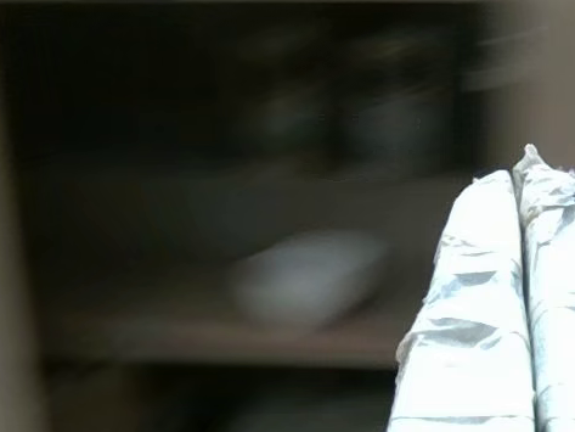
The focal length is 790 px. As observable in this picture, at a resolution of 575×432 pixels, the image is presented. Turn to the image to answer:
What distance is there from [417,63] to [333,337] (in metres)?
0.354

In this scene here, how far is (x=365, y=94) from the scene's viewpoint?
3.122 ft

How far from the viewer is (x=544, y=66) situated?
1.733 ft

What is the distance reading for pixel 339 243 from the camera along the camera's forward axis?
2.818 ft

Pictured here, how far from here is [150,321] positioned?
824 millimetres

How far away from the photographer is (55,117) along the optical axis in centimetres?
107.9

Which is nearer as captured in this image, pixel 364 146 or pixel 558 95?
pixel 558 95

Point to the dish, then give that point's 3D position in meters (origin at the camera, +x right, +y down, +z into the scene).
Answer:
[310, 276], at (0.027, 0.065, 0.842)

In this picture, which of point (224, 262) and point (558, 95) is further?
point (224, 262)

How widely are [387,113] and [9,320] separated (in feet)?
1.541

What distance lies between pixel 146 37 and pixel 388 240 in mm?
387

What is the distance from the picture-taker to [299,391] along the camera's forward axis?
108.2 centimetres

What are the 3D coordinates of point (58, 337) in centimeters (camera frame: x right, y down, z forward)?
(-21.8, 12.1, 83.0)

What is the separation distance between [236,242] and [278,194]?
86 millimetres

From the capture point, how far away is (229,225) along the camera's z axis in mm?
1053

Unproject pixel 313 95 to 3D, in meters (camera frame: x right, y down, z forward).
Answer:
(0.035, -0.145, 0.972)

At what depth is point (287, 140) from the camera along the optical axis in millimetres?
997
